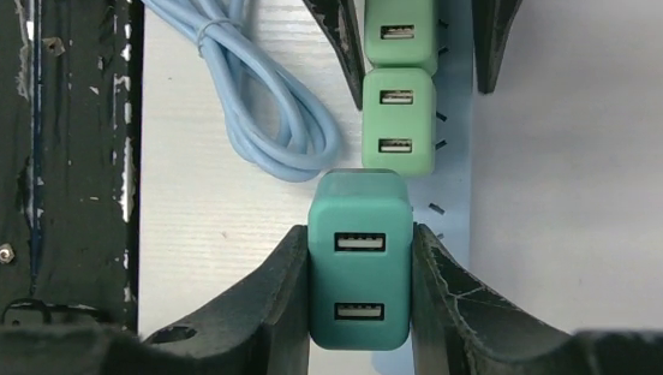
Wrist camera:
Prompt: depth from camera for point column 405, row 206
Report lengths in inches.
Response: 4.9

Prompt: Tell me how far into the scene point column 586, row 265 sits, measured from the camera. Report lengths in inches.
Response: 9.5

Prompt: Can you tell me whether point column 488, row 23 or point column 284, row 200 is closer to the camera?
Response: point column 488, row 23

Prompt: Which sits further from the lens, point column 399, row 147 or point column 257, row 106?
Response: point column 257, row 106

Prompt: Find the distance between point column 488, row 23 and point column 284, row 200. Report lengths in inches.
Response: 5.6

Prompt: what's the real distance point column 257, row 106 to point column 586, row 265
Report lengths in inches.
Response: 7.3

Prompt: Tell me how far it is between point column 454, row 124 and point column 399, row 147. Report lengths in inches.
Response: 2.0

